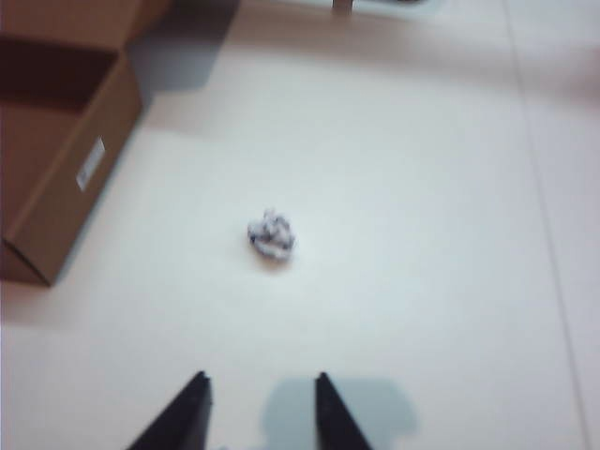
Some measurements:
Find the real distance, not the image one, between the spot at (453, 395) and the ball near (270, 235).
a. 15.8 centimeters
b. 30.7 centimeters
a.

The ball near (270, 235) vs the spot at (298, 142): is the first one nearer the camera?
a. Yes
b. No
a.

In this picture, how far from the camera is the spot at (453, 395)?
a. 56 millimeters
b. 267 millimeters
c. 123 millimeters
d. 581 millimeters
b.

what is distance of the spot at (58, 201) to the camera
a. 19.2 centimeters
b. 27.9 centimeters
b.

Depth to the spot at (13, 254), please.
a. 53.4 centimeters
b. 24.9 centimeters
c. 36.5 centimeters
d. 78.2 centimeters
b.

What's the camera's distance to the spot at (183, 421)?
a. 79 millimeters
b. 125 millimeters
a.

